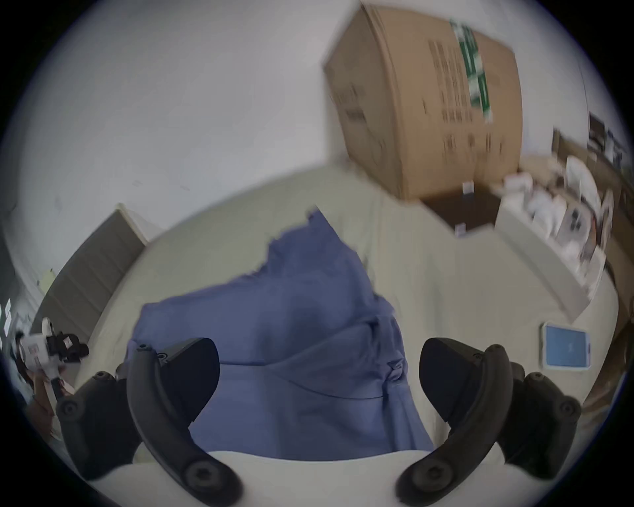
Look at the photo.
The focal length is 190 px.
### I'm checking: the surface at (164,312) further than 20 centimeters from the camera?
yes

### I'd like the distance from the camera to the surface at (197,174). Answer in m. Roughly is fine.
0.86 meters

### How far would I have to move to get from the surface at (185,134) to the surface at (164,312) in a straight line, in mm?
901 millimeters

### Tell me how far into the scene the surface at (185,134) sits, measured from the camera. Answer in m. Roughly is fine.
0.70 meters

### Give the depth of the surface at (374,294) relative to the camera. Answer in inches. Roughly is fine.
11 inches

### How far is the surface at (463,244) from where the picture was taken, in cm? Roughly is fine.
30 centimeters

